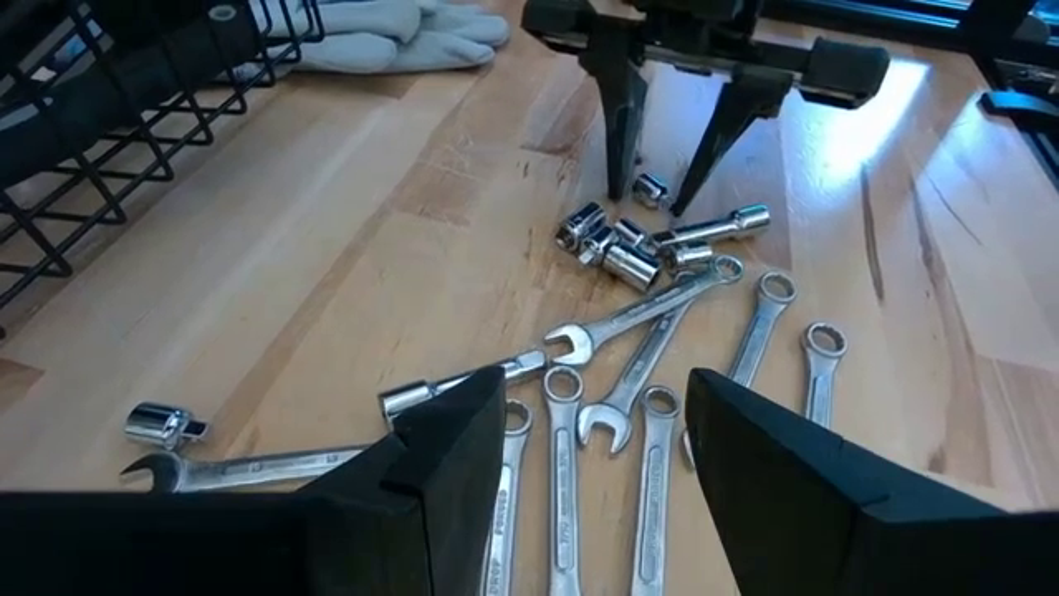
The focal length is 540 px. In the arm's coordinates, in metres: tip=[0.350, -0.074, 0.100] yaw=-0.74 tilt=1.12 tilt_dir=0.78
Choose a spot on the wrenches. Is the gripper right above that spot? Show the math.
Wrenches: at (652, 471)
Spot straight below the gripper: (533, 568)
Gap right in the picture ≈ 0.046 m
Gap up in the picture ≈ 0.035 m
Picture right, in the arm's axes = (cos(yaw), sin(yaw)) = (cos(-0.74), sin(-0.74)) = (0.738, -0.674)
Picture up, in the arm's axes = (-sin(yaw), cos(yaw)) = (0.674, 0.738)
Move = gap right × picture right + gap up × picture up = 0.046 × (0.738, -0.674) + 0.035 × (0.674, 0.738) = (0.058, -0.005) m
Target = tip + move = (0.350, -0.074) + (0.058, -0.005) = (0.408, -0.079) m
Distance to move = √(0.058² + (-0.005)²) = 0.058 m
Lined up (within 0.02 m)? 0.058 ≥ 0.02, so no
